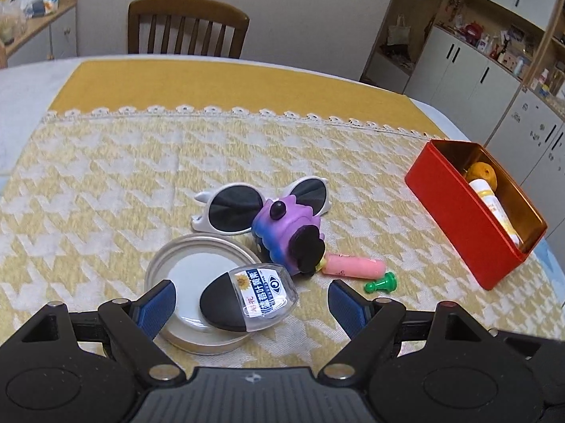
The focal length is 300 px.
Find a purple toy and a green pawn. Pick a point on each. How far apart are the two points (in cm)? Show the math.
Purple toy: at (285, 229), depth ≈ 18.7 cm
Green pawn: at (389, 282), depth ≈ 22.1 cm
Difference across the image ≈ 10.2 cm
Depth difference = 22.1 − 18.7 = 3.4 cm
Straight-line distance = √(difference across the image² + depth difference²) = √(10.2² + 3.4²) = 10.8 cm
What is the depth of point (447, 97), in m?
1.93
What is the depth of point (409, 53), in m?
2.46
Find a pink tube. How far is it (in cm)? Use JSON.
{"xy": [338, 265], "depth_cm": 21.9}
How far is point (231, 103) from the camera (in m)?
0.38
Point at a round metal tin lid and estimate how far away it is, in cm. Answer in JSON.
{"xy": [192, 261], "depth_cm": 18.7}
